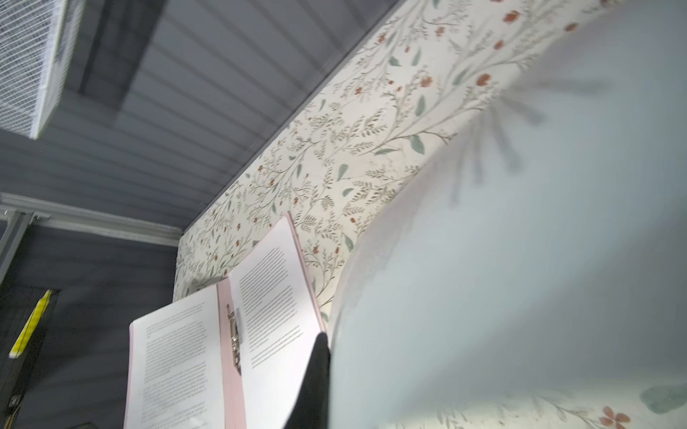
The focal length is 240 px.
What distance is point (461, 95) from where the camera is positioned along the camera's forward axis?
0.996 ft

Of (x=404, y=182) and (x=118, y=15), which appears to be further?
(x=118, y=15)

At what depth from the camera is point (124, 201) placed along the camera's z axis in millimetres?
727

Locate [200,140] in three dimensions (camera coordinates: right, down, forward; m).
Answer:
(-0.326, -0.160, 0.607)

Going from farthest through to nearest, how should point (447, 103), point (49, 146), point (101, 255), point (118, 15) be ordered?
point (101, 255)
point (49, 146)
point (118, 15)
point (447, 103)

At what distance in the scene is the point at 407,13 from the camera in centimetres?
39.9

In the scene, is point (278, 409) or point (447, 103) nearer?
point (447, 103)

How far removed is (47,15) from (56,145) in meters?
0.402

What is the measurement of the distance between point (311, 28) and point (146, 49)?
296 mm

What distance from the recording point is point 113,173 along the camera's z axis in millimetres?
632

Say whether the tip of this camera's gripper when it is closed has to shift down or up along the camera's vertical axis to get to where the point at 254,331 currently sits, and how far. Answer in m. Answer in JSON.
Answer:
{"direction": "down", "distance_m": 0.167}

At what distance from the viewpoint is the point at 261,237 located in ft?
1.724

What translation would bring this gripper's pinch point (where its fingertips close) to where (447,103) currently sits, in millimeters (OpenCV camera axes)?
(153, -179, 220)

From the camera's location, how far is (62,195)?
25.75 inches

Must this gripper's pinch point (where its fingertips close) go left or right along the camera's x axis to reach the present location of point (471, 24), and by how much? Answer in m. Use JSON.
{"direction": "right", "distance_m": 0.187}

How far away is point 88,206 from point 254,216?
55.6 cm

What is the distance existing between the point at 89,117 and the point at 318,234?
21.21 inches

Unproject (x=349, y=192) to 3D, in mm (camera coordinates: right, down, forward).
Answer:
(29, -25, 390)

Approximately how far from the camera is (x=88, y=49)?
41.0 centimetres

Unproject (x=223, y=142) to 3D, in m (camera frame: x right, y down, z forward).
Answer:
(-0.279, -0.161, 0.628)

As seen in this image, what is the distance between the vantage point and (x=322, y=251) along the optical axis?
1.304ft

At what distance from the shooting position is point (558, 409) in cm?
18.9

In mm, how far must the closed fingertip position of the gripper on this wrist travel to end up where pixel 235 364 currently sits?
473

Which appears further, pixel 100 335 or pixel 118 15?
pixel 100 335

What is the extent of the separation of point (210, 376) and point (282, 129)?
0.513 meters

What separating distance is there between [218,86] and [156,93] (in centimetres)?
12.3

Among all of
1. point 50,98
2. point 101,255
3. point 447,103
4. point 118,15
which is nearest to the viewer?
point 447,103
